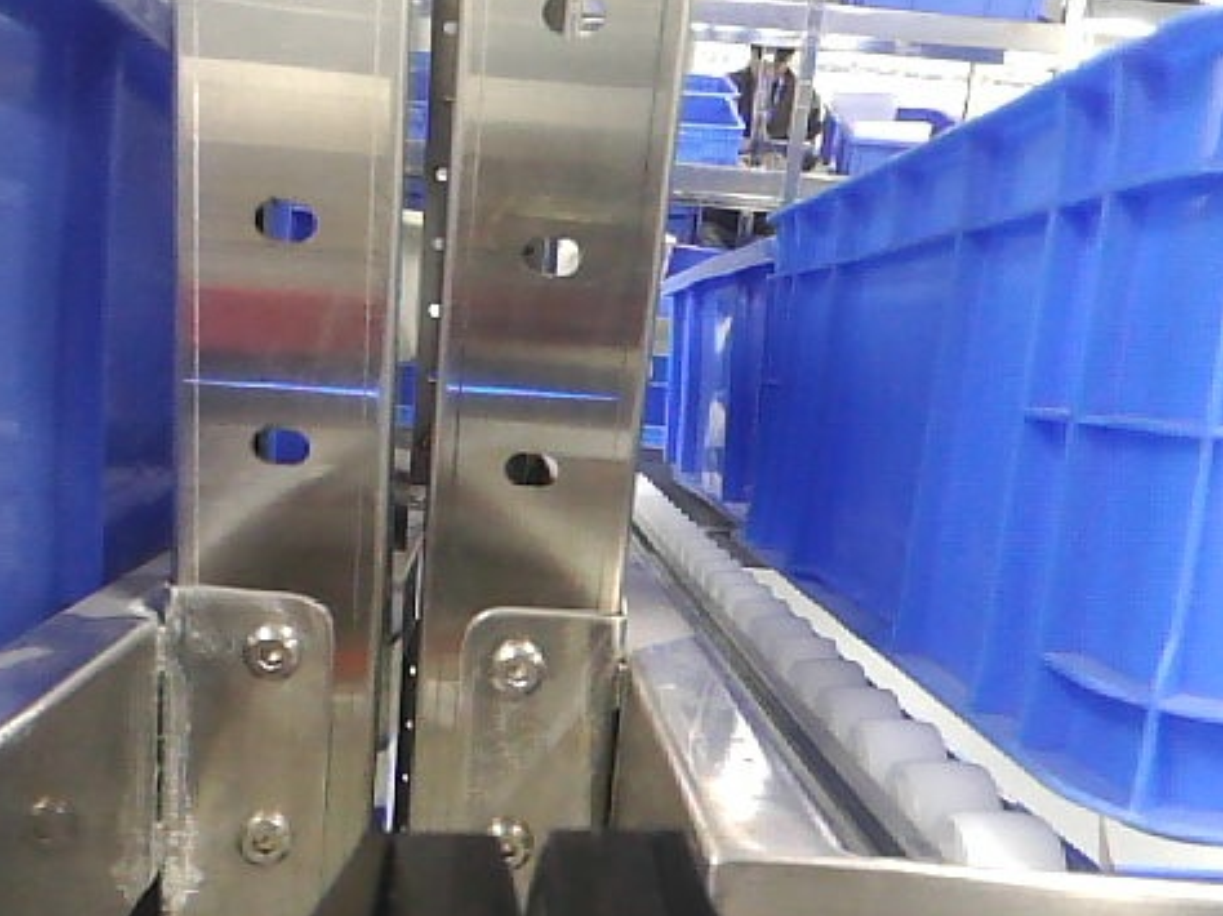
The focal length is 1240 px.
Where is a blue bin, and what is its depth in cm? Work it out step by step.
Location: (1059, 447)
Edges: (1050, 86), (1050, 780)
Apparent span = 780 - 86 = 694 px
True span ≈ 16.1 cm
Distance from the camera = focal length · true span / apparent span = 1240 · 16.1 / 694 = 28.8 cm
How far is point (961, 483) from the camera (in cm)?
33.5
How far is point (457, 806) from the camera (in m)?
0.272
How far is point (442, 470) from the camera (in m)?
0.267
